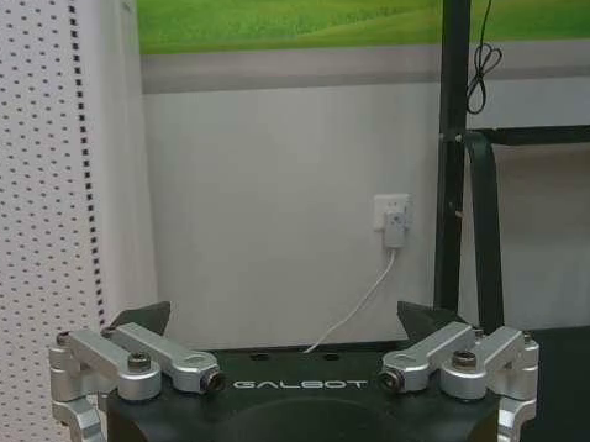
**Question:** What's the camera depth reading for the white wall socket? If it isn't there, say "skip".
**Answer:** 46.3 inches

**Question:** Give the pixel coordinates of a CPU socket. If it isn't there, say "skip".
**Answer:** skip

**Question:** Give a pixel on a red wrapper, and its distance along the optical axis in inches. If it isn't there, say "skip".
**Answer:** skip

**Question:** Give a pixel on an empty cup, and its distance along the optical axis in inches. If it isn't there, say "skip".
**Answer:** skip

